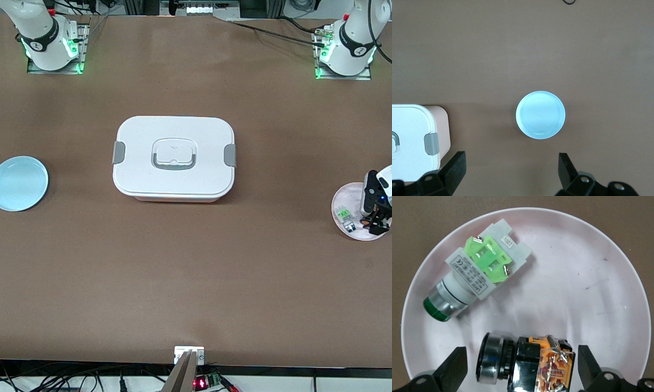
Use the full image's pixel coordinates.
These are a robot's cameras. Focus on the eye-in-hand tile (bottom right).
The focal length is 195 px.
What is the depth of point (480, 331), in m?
0.160
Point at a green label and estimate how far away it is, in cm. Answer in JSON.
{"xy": [482, 267], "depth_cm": 13.1}
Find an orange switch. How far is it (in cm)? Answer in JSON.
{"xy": [528, 363], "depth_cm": 13.5}
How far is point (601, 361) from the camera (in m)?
0.162
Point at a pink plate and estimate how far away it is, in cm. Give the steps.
Position in the image: (588, 281)
Opposite edges: (403, 310), (644, 290)
Apparent span = √((644 − 403)² + (310 − 290)²) = 242 px
True span ≈ 18.1 cm
Depth = focal length × true span ÷ apparent span = 195 × 18.1 ÷ 242 = 14.6 cm
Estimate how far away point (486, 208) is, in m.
0.161
